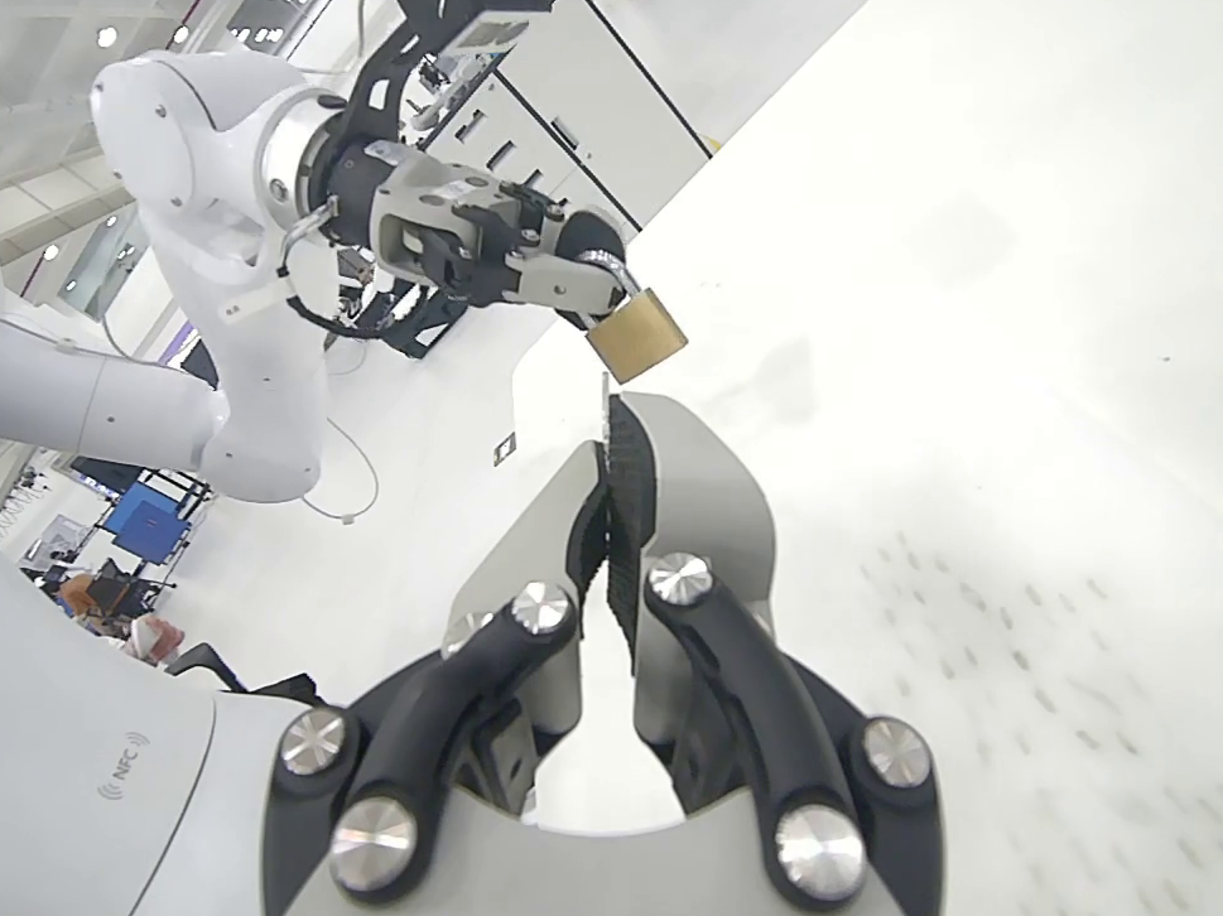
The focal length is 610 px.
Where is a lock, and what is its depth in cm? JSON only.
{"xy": [639, 333], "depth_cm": 28.5}
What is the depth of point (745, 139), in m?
0.621
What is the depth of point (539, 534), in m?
0.100
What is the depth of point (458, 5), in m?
0.233
